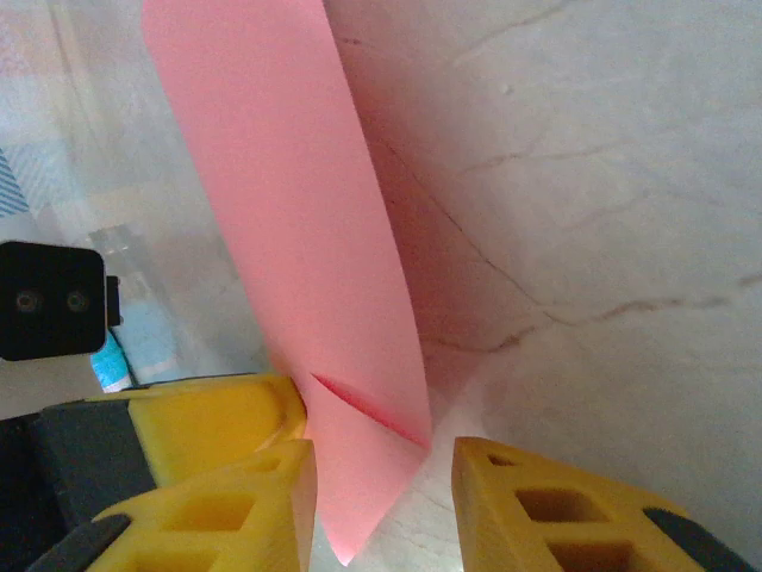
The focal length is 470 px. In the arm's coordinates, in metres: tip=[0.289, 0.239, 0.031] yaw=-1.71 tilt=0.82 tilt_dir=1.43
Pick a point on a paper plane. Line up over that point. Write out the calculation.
Paper plane: pixel (286, 215)
Going straight down, the gripper lands at: (448, 416)
Offset right in the image ≈ -0.049 m
Offset up in the image ≈ 0.038 m
Image right, in the arm's axes = (cos(yaw), sin(yaw)) = (cos(-1.71), sin(-1.71)) = (-0.139, -0.990)
Image up, in the arm's axes = (-sin(yaw), cos(yaw)) = (0.990, -0.139)
Move = offset right * image right + offset up * image up = -0.049 * (-0.139, -0.990) + 0.038 * (0.990, -0.139) = (0.044, 0.043) m
Target = tip + move = (0.289, 0.239) + (0.044, 0.043) = (0.333, 0.282) m
Length of the move = sqrt(0.044^2 + 0.043^2) = 0.062 m
Lined up before the move (within 0.02 m)? 0.062 >= 0.02, so no
